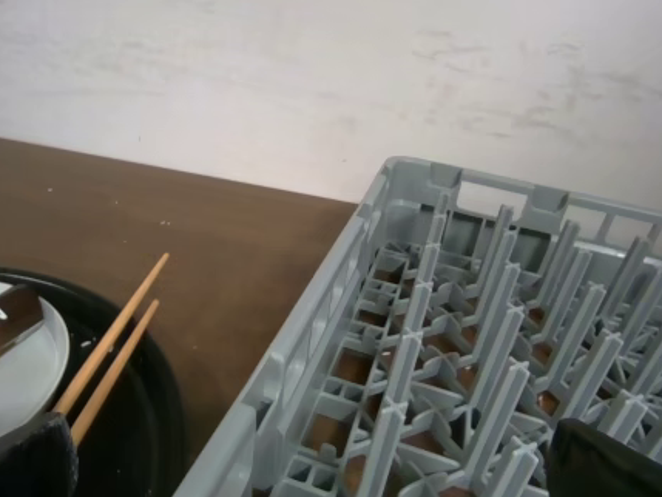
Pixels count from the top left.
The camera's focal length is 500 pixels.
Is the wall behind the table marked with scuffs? Yes, it has scuff marks.
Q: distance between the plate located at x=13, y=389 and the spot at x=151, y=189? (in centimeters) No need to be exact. 34
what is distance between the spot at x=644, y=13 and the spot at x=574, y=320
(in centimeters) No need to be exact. 35
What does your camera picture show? It shows a grey peg rack on a brown table beside a round black tray or plate with a white dish and wooden chopsticks, in front of a white wall.
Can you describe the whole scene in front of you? I see a brown tabletop against a scuffed white wall. A grey plastic rack with rows of upright pegs stands on the right, and on the left there is a round black tray or plate holding a white dish and a pair of wooden chopsticks. A few small light specks are scattered on the table.
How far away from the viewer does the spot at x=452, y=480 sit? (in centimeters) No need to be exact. 28
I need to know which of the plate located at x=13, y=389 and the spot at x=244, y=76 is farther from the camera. spot at x=244, y=76
